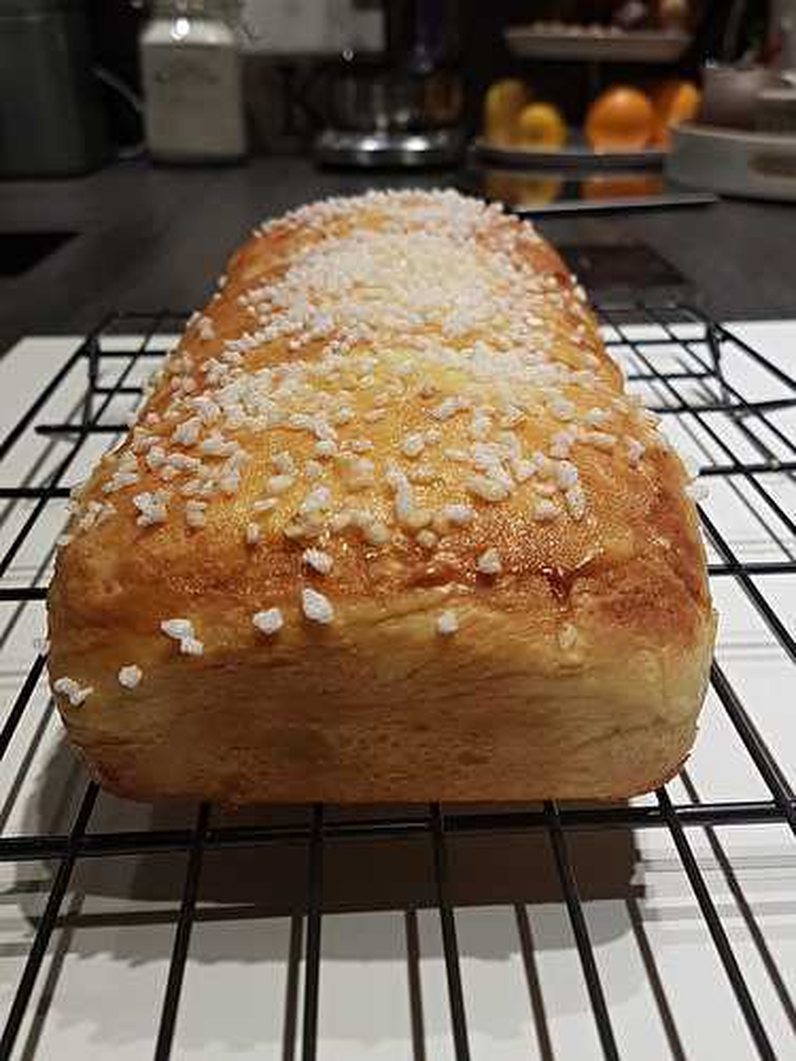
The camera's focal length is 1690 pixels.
Input: Is the orange fruit located at (620, 119)'s width under 0.2 feet?
Output: No.
Input: Compute the depth of the bowl of oranges located at (599, 134) in camera coordinates. No need to be exact.
Output: 6 feet.
Input: Tell me how far into the scene the orange fruit located at (620, 119) sits, measured from the camera. No need to be exact.
Output: 6 feet.
